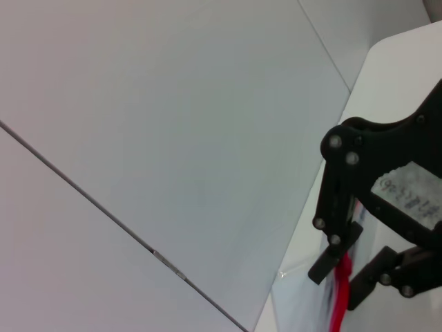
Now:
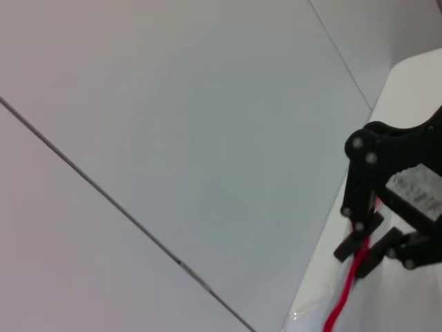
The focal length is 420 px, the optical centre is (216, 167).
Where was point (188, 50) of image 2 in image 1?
[157, 29]
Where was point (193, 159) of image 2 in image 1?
[165, 144]
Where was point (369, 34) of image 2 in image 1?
[347, 14]
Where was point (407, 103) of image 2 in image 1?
[385, 84]
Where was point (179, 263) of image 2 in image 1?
[152, 251]
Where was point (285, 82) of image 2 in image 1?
[261, 63]
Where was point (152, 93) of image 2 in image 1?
[119, 74]
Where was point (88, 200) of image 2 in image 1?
[50, 189]
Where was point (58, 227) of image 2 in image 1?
[18, 217]
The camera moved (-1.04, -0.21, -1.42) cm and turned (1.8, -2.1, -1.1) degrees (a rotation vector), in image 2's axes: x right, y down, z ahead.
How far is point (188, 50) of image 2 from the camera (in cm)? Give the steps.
Same point in image 1: (157, 29)
Lens distortion: small
Without the rotation = (157, 29) rotated by (-1.8, 2.1, 1.1) degrees = (176, 43)
Shift in x = 176 − 188 = -12 px
Pixels from centre = 176 − 216 = -40 px
Depth = (focal length × move right − pixels from centre × move ahead) / shift = (420 × (-1.04) − (-40) × (-1.42)) / (-12) = (-436.8 − 56.8) / (-12) = -493.6 / (-12) = 41.1 cm
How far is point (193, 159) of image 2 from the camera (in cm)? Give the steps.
Same point in image 1: (165, 144)
Lens distortion: small
Without the rotation = (165, 144) rotated by (-1.8, 2.1, 1.1) degrees = (181, 156)
Shift in x = 181 − 193 = -12 px
Pixels from centre = 181 − 216 = -35 px
Depth = (focal length × move right − pixels from centre × move ahead) / shift = (420 × (-1.04) − (-35) × (-1.42)) / (-12) = (-436.8 − 49.7) / (-12) = -486.5 / (-12) = 40.5 cm
